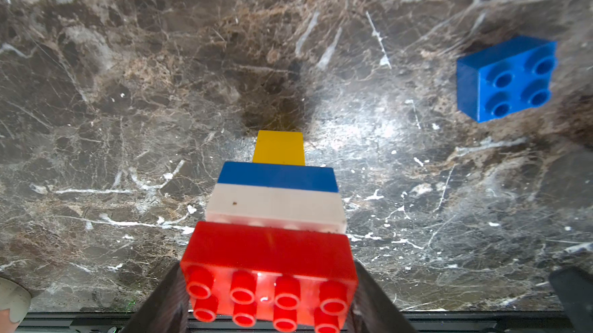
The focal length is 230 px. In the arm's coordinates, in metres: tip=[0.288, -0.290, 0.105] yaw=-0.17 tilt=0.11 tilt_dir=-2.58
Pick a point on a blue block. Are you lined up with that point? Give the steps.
Blue block: pixel (504, 74)
Going straight down, the gripper lands at: (266, 277)
Error right in the picture ~ 0.115 m
Error up in the picture ~ 0.062 m
Picture right, in the arm's axes = (cos(yaw), sin(yaw)) = (cos(-0.17), sin(-0.17)) = (0.986, -0.169)
Picture up, in the arm's axes = (-sin(yaw), cos(yaw)) = (0.169, 0.986)
Move = error right * picture right + error up * picture up = 0.115 * (0.986, -0.169) + 0.062 * (0.169, 0.986) = (0.124, 0.042) m
Goal = tip + move = (0.288, -0.290) + (0.124, 0.042) = (0.412, -0.248) m
Distance to move = sqrt(0.124**2 + 0.042**2) = 0.131 m
Lined up (within 0.02 m)? 0.131 >= 0.02, so no
